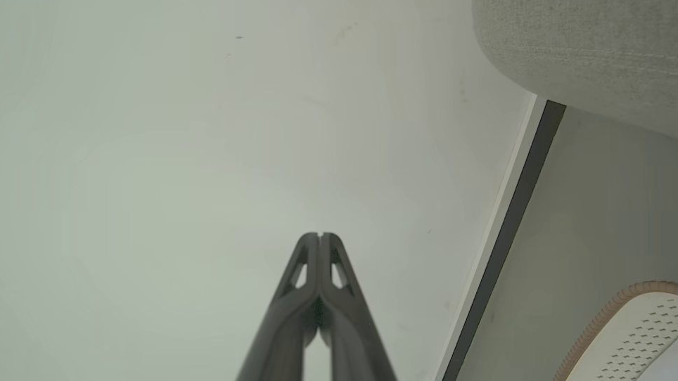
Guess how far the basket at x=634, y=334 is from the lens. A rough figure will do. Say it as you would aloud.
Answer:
thirty-seven centimetres
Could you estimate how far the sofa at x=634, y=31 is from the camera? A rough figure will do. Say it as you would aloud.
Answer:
nineteen centimetres
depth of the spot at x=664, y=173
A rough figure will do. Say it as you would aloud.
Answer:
forty-eight centimetres
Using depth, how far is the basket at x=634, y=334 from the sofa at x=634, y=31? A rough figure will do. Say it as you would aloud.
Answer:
thirty-five centimetres
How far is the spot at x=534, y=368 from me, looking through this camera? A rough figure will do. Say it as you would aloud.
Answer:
sixty-six centimetres
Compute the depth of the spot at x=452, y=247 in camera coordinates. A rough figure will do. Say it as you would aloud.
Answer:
seventy-five centimetres
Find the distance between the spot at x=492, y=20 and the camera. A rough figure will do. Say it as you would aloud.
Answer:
thirty-two centimetres
